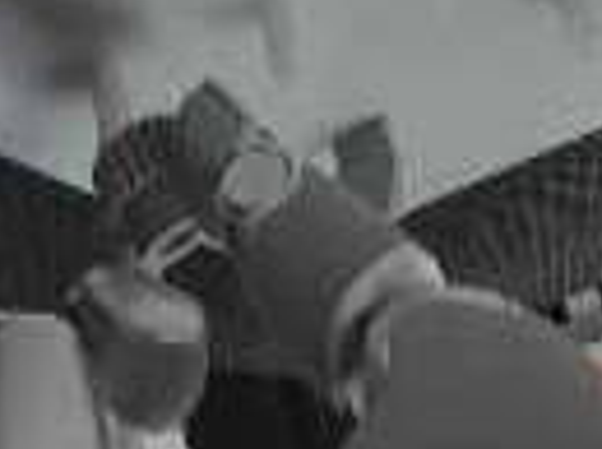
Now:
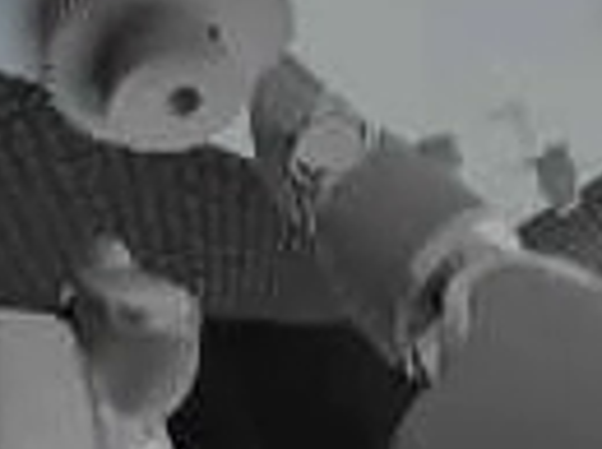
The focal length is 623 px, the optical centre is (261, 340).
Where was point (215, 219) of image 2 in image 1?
out of view
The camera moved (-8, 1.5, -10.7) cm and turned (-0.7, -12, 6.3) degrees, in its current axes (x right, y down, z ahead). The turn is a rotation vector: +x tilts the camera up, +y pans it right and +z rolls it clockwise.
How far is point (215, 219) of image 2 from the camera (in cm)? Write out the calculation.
In image 1: out of view, so can't triangulate
Depth by eye ≈ 25.3 cm
